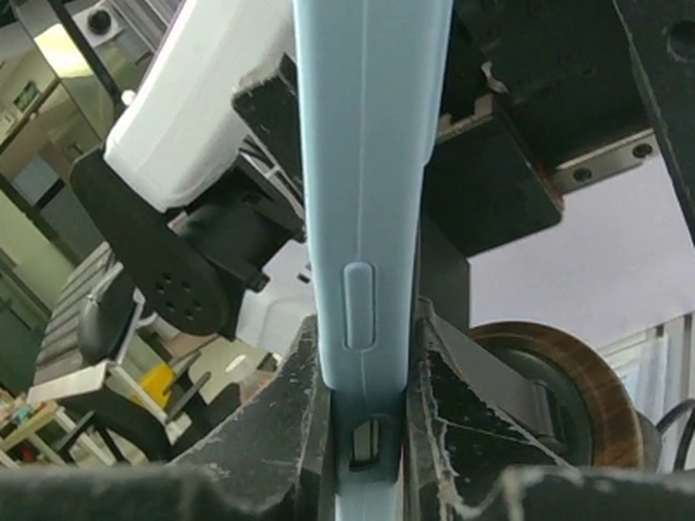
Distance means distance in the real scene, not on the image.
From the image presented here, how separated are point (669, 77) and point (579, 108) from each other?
5.3 cm

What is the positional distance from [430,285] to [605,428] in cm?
6.6

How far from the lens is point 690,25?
0.549ft

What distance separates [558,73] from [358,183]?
0.472 feet

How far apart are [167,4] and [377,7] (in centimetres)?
73.0

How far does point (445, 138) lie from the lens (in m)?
0.228

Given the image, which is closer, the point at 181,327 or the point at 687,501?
the point at 687,501

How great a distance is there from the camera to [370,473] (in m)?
0.121

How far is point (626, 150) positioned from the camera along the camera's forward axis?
8.97 inches

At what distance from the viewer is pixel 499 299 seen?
0.783 m

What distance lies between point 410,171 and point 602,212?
2.127 feet

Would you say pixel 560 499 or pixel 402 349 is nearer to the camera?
pixel 560 499

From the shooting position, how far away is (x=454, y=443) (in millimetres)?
91

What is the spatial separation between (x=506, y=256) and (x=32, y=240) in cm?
489.3

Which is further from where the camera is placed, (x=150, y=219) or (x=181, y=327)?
(x=181, y=327)

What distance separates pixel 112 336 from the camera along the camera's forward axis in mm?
617

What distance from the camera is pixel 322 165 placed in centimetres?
8.2

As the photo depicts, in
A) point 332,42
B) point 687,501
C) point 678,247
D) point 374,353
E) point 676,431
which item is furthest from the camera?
point 678,247

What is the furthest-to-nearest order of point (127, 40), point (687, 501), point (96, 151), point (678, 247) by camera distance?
point (127, 40)
point (678, 247)
point (96, 151)
point (687, 501)

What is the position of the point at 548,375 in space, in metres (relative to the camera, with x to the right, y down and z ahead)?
(0.061, 0.035, 0.226)

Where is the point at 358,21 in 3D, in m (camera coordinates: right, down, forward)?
(0.001, -0.023, 0.071)

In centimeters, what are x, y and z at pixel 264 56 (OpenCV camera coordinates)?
(-3.7, -9.4, 34.5)

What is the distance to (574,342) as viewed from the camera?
0.232 m
